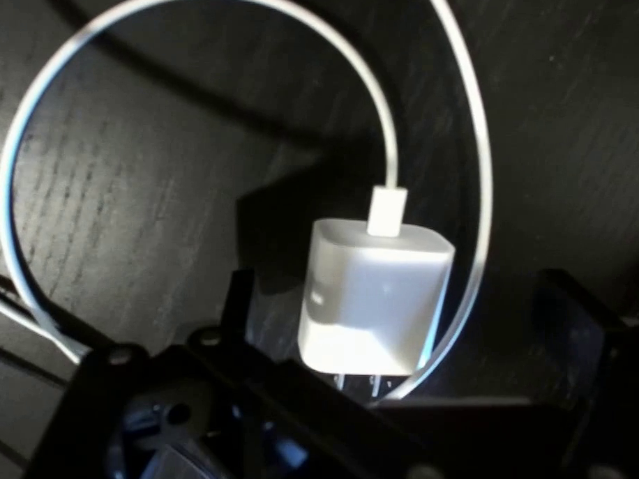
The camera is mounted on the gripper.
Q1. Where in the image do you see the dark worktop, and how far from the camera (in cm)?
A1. (620, 91), 17.5 cm

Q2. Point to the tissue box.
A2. This photo doesn't show any tissue box.

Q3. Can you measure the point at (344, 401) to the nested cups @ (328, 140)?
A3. I don't see the nested cups anywhere in the frame.

